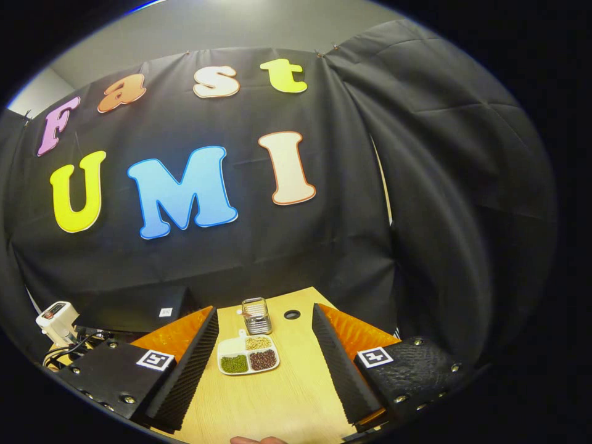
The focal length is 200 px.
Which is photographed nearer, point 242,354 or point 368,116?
point 242,354

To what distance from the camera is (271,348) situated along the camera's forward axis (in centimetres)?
40.9

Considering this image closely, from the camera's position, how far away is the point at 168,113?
1.610ft

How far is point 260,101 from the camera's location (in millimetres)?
629

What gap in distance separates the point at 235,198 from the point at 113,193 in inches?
17.74

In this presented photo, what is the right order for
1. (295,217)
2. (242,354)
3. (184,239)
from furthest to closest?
1. (295,217)
2. (184,239)
3. (242,354)

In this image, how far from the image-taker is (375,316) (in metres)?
0.82

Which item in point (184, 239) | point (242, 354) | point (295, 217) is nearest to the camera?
point (242, 354)

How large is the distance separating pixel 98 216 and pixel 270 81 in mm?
919

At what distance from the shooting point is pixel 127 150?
443 mm

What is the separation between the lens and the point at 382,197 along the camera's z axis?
31.56 inches

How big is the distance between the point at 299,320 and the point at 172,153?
746 millimetres

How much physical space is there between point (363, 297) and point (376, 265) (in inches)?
6.94

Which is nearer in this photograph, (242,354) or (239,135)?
(242,354)

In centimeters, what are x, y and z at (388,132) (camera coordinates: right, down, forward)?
(41.0, -42.3, 68.3)

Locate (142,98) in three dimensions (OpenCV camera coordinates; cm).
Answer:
(-55.5, -56.1, 42.7)

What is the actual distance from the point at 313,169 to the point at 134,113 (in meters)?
0.75

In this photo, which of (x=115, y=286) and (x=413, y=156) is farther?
(x=413, y=156)

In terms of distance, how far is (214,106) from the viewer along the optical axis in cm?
56.2

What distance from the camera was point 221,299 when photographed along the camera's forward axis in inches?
24.81

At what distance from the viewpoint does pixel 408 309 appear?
761 millimetres

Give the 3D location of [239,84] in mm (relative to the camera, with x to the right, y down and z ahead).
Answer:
(-194, -640, 589)

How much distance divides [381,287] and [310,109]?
37.28 inches
